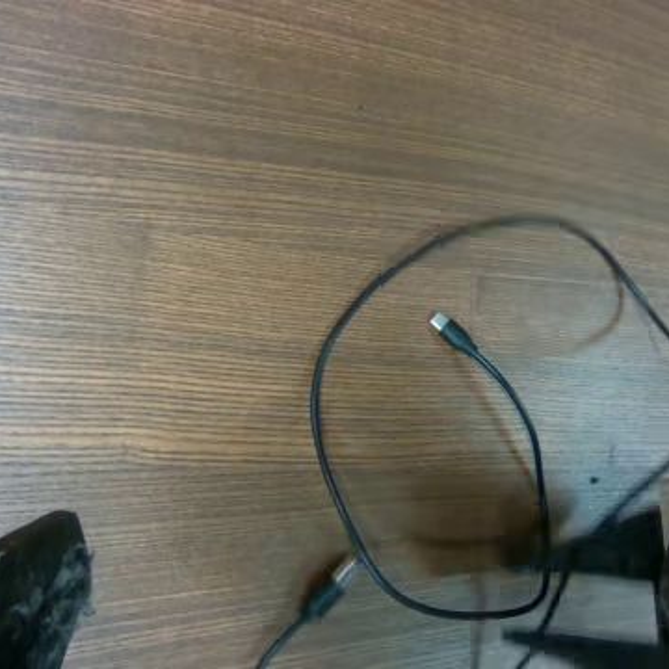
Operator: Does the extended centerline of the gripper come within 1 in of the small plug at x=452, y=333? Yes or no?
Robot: no
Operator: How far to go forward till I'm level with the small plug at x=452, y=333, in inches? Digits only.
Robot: 8.3
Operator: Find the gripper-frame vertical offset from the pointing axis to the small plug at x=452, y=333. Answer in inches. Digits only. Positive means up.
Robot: -2.5
